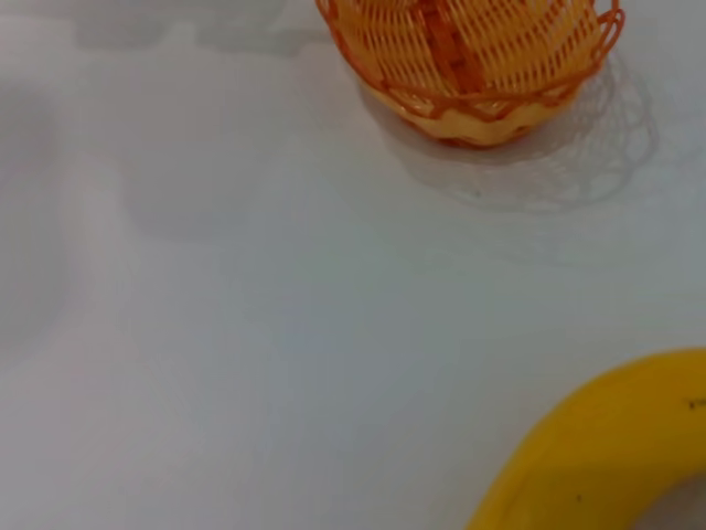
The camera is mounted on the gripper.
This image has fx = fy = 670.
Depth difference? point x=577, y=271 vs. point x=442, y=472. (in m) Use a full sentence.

The depth of point x=577, y=271 exceeds that of point x=442, y=472 by 0.041 m.

